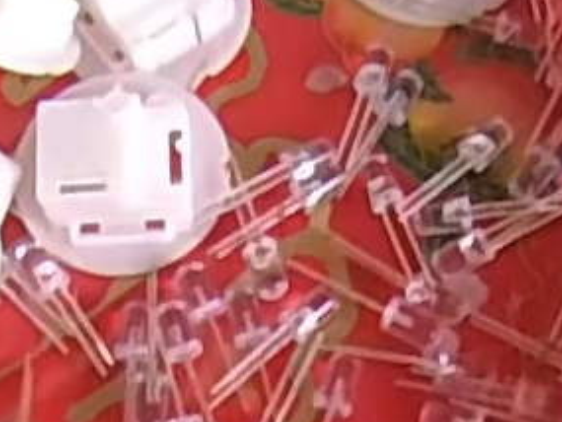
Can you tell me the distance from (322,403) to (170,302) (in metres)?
0.03

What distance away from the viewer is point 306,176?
204 millimetres

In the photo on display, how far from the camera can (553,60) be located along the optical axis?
210mm

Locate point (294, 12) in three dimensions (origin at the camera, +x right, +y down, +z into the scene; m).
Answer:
(0.002, -0.034, 0.222)

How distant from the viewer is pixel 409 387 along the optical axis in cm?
18.5

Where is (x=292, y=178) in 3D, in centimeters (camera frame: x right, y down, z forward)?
(0.2, -0.5, 20.3)

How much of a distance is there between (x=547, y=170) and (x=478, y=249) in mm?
18

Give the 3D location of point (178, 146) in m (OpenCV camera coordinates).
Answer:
(-0.016, -0.010, 0.201)

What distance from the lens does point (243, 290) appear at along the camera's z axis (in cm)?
19.4

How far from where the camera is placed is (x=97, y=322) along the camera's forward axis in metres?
0.20

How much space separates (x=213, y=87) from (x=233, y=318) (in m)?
0.04

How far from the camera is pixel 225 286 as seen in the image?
7.71 inches

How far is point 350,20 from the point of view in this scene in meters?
0.22

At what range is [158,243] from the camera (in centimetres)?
20.0

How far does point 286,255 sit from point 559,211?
42 millimetres

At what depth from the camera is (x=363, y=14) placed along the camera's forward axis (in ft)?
0.72
